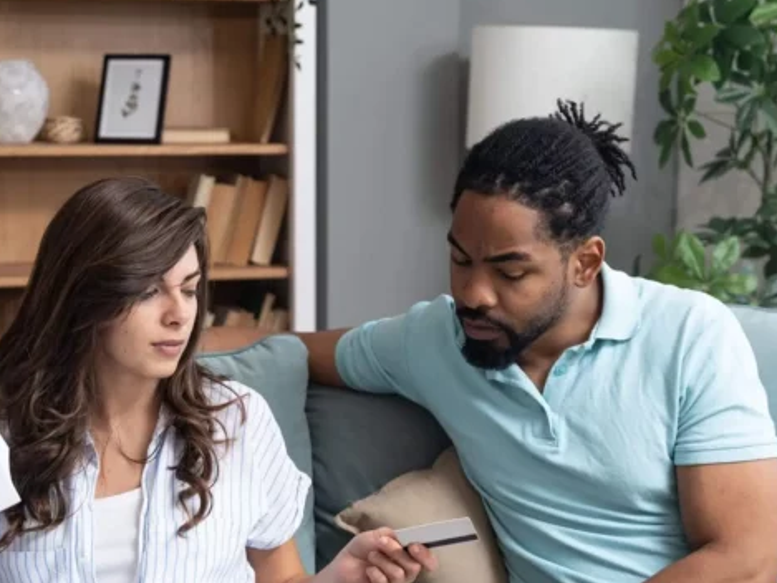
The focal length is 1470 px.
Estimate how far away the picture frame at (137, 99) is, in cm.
362.1
